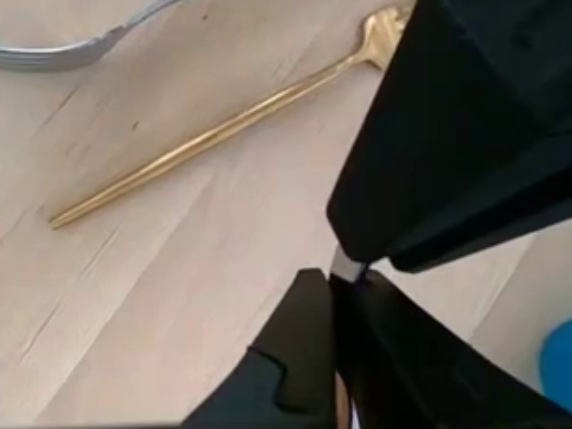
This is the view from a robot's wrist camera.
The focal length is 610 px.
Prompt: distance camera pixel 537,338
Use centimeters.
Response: approximately 29.1 cm

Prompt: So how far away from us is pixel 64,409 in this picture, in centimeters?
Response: approximately 22.1 cm

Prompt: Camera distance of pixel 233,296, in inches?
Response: approximately 9.3 in

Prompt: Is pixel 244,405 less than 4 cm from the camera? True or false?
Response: false

